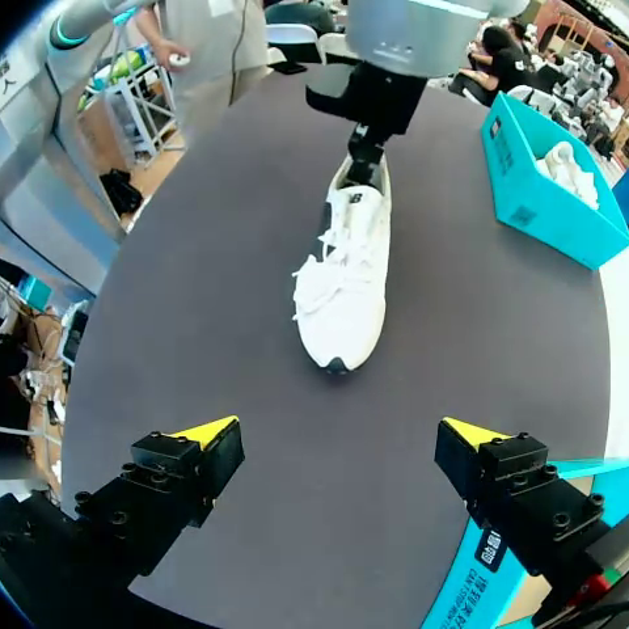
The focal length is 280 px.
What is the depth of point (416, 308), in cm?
36.2
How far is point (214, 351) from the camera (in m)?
0.33
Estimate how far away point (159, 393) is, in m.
0.30
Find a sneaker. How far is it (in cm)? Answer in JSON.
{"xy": [342, 269], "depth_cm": 28.6}
